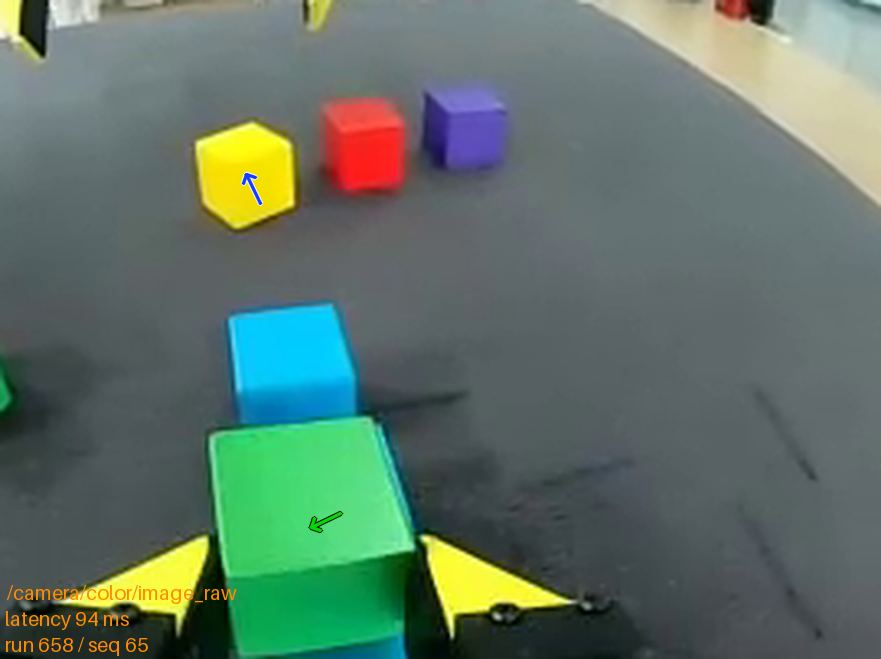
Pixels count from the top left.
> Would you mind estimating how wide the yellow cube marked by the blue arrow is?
4.1 centimetres.
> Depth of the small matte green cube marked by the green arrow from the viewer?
10.0 centimetres.
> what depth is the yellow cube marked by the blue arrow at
27.5 centimetres.
